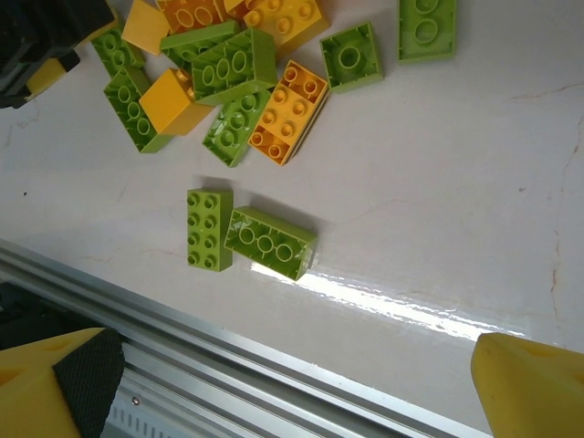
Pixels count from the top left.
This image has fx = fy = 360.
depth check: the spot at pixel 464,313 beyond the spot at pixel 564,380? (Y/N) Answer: Y
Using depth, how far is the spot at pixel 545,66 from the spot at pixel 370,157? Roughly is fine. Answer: Approx. 107 millimeters
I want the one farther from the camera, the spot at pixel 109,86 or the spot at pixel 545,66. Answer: The spot at pixel 109,86
